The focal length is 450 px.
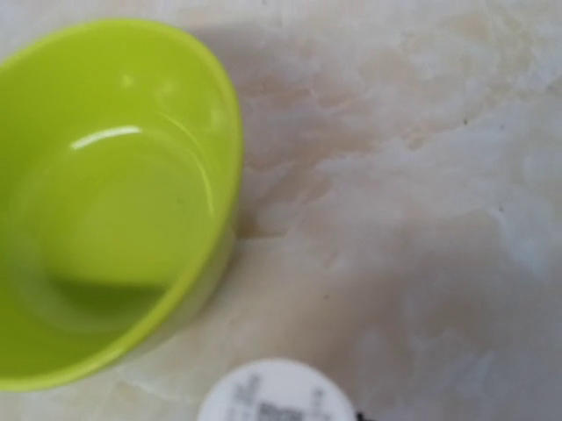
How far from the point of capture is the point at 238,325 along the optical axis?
0.139m

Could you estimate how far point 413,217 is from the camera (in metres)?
0.144

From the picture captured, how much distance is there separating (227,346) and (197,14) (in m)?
0.154

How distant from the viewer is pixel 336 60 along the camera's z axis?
6.95 inches

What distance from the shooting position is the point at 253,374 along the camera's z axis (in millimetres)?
71

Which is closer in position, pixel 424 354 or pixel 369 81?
pixel 424 354

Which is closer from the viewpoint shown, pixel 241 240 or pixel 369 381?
pixel 369 381

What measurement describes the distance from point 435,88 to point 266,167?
0.072m

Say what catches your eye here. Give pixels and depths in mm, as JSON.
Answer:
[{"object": "bowl", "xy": [97, 202], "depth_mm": 156}]

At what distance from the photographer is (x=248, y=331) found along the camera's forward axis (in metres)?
0.137

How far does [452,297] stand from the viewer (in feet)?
0.429

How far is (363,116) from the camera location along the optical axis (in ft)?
0.535

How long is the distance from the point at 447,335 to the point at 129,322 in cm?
9.9

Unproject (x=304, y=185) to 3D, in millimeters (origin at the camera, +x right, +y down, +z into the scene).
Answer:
(10, -9, 155)

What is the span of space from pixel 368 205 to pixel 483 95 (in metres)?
0.065

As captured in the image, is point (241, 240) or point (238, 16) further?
point (238, 16)

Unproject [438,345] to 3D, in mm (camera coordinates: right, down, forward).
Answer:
(48, 40, 126)

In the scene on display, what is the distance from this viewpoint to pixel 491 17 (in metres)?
0.174
